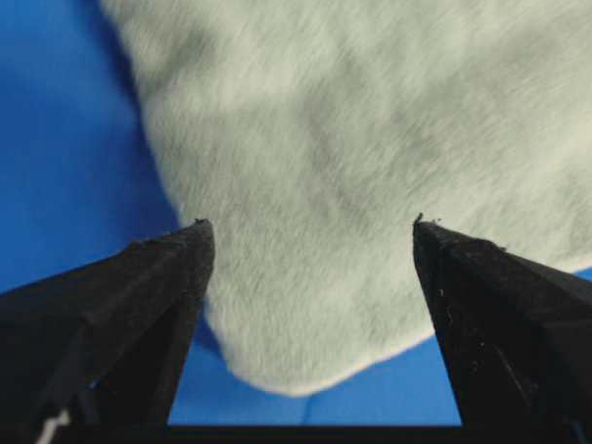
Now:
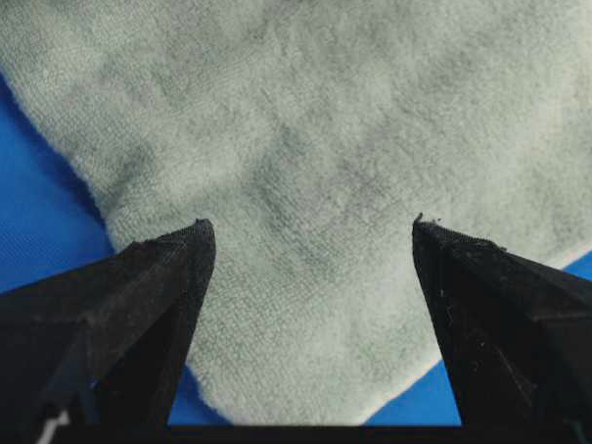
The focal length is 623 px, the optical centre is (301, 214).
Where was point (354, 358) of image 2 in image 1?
[358, 314]
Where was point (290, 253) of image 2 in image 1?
[327, 196]
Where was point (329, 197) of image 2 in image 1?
[376, 148]
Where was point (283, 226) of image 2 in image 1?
[325, 166]
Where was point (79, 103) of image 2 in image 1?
out of view
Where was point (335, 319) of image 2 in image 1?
[354, 273]
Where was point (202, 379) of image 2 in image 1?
[213, 301]
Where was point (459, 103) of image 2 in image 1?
[528, 85]
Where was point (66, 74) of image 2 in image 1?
out of view
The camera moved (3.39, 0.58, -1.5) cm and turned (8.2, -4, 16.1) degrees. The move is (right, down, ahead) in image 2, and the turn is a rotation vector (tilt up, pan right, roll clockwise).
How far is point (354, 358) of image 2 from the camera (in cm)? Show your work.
Same point in image 1: (358, 314)
Lens distortion: small
Corrected for the turn = (358, 314) rotated by (-8.2, 4, -16.1) degrees = (444, 382)
Disparity in x = 444 − 354 = 90 px
Pixels from centre = 444 − 301 = 143 px
Depth = (focal length × move right − pixels from centre × move ahead) / disparity = (623 × 3.39 − 143 × (-1.5)) / 90 = (2111.97 − (-214.5)) / 90 = 2326.47 / 90 = 25.8 cm
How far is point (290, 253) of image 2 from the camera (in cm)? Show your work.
Same point in image 1: (327, 196)
Lens distortion: small
Corrected for the turn = (327, 196) rotated by (-8.2, 4, -16.1) degrees = (377, 272)
Disparity in x = 377 − 290 = 87 px
Pixels from centre = 377 − 301 = 76 px
Depth = (focal length × move right − pixels from centre × move ahead) / disparity = (623 × 3.39 − 76 × (-1.5)) / 87 = (2111.97 − (-114)) / 87 = 2225.97 / 87 = 25.6 cm
